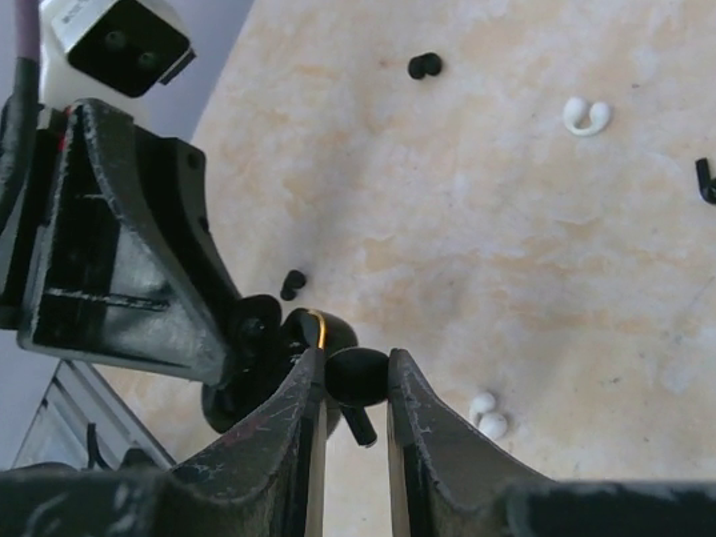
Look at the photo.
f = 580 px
What distance separates the spot at (71, 363) from the camera? Use inches. 26.9 inches
What distance separates the spot at (359, 105) from the camera? Use inches. 19.5 inches
What distance separates the spot at (206, 17) from the camera? Use inches. 26.6 inches
